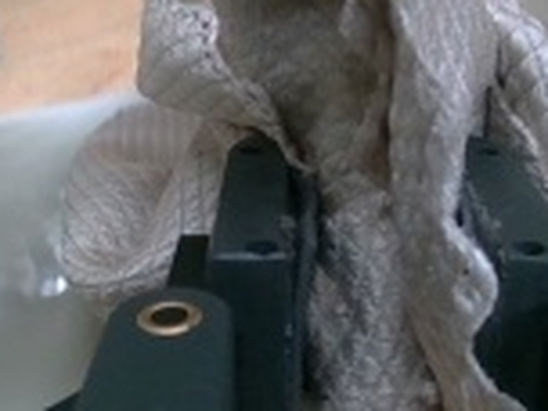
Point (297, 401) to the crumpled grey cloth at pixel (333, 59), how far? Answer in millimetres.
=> around 38 millimeters
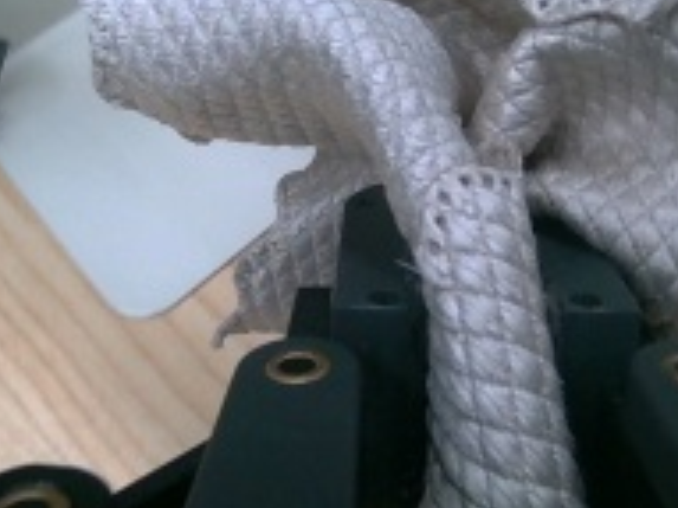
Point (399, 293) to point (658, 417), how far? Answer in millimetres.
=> around 28 millimeters
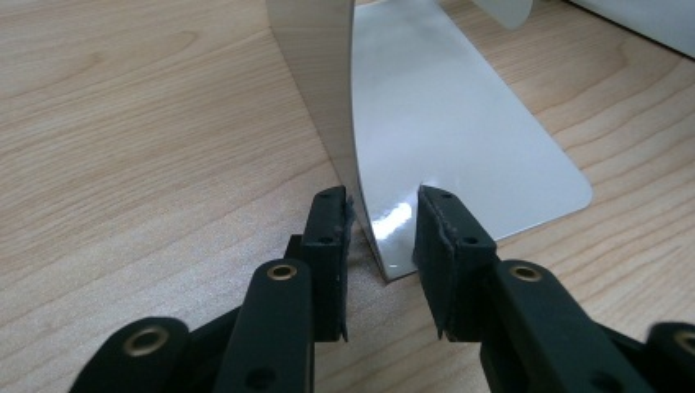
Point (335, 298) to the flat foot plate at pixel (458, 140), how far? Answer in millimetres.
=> around 91 millimeters
